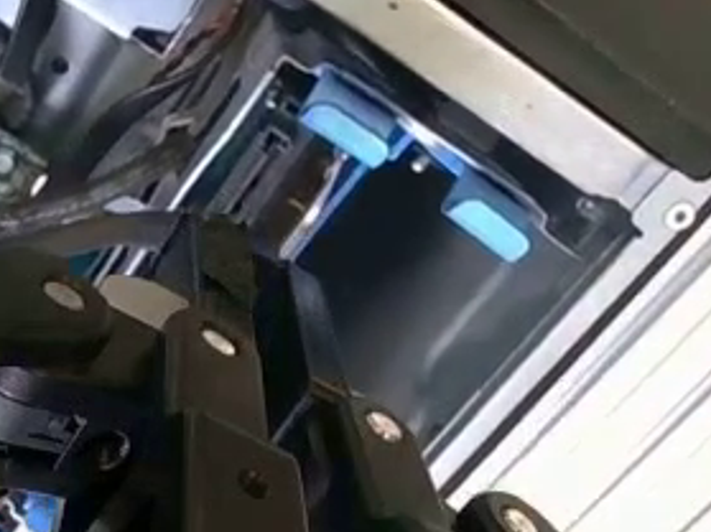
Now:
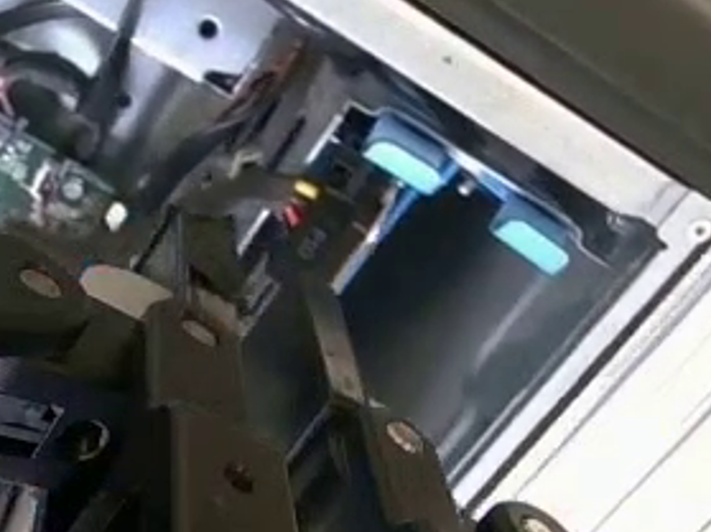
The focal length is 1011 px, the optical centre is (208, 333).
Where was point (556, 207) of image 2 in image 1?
[518, 186]
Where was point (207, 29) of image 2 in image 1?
out of view
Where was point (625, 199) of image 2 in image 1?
[597, 179]
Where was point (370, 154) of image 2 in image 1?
[309, 119]
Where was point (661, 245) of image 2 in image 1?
[635, 232]
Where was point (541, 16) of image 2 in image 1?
out of view
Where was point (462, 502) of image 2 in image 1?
hidden
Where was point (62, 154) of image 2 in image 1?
out of view
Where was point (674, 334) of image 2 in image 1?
[646, 336]
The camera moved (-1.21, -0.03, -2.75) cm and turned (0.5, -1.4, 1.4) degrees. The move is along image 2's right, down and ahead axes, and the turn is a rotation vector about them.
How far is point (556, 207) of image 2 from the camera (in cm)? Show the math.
Match in image 1: (518, 186)
Lens distortion: small
With the camera's turn undone = (518, 186) rotated by (-0.5, 1.4, -1.4) degrees = (541, 186)
Disparity in y = 186 − 207 = -21 px
Pixels from centre = 186 − 333 = -147 px
Depth = (focal length × move down − pixels from centre × move ahead) / disparity = (1011 × (-0.03) − (-147) × (-2.75)) / (-21) = (-30.33 − 404.25) / (-21) = -434.58 / (-21) = 20.7 cm
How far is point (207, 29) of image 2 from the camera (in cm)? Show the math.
Match in image 1: out of view, so can't triangulate
Depth ≈ 24.9 cm
